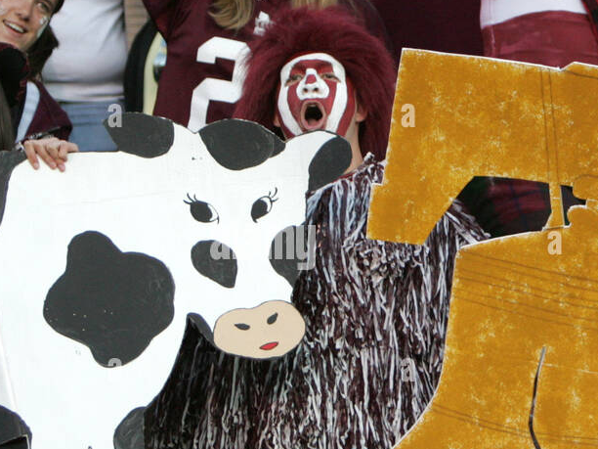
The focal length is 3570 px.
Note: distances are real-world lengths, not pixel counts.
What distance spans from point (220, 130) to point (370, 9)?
7.45 ft

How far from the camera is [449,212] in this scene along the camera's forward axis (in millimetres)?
8256

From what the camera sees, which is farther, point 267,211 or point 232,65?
point 232,65

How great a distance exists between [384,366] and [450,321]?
22 centimetres

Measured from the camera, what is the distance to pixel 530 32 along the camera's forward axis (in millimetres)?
9267

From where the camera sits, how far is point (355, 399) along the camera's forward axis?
26.4ft

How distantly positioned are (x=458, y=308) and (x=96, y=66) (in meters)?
3.37

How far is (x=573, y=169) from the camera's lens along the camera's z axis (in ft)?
26.5

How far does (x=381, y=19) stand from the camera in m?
10.5

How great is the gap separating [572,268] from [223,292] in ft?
2.74

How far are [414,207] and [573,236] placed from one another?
1.18 feet

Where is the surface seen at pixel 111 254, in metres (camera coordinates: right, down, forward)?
(-0.40, 0.07, 7.70)

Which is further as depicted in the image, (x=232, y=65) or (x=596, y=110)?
(x=232, y=65)

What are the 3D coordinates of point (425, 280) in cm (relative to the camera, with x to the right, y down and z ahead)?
(29, 13, 816)

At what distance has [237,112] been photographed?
8.83m

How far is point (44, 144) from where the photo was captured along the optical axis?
7.82m

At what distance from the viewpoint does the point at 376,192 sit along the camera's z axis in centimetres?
804

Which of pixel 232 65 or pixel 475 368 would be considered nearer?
pixel 475 368

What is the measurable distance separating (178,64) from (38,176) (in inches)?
88.4

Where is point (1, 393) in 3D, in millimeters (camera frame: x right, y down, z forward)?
(-626, 356, 7504)

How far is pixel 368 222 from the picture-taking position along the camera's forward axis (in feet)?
26.4
